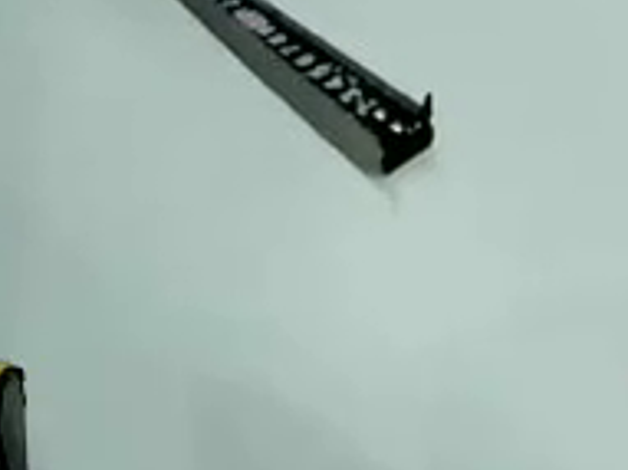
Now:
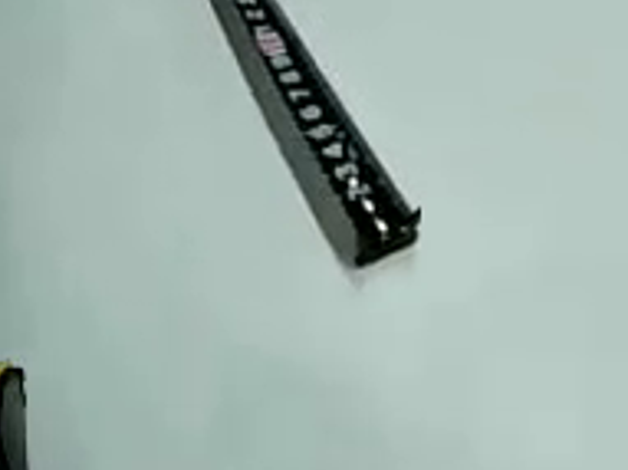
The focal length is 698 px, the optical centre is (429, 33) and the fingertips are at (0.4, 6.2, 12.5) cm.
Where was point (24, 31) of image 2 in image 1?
[14, 68]
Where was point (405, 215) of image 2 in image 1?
[416, 112]
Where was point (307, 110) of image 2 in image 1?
[301, 59]
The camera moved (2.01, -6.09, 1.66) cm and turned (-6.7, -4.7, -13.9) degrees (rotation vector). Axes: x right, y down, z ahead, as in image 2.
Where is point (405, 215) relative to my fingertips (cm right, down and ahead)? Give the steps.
Match in image 1: (416, 112)
Lens distortion: small
With the camera's turn undone = (416, 112) rotated by (6.7, 4.7, 13.9) degrees = (464, 32)
Shift in y = 32 - 215 = -183 px
Pixels from centre = 32 - 33 = -1 px
Depth = (focal length · move down - pixels from centre · move ahead) / shift = (698 · (-6.09) - (-1) · 1.66) / (-183) = (-4250.82 - (-1.66)) / (-183) = -4249.16 / (-183) = 23.2 cm
Right of the camera ≈ -0.8 cm
Down from the camera ≈ 6.2 cm
Offset = (right, down, depth) - fingertips = (-0.8, 6.2, 23.2) - (0.4, 6.2, 12.5) = (-1.2, 0.0, 10.7) cm
Between the fingers? no
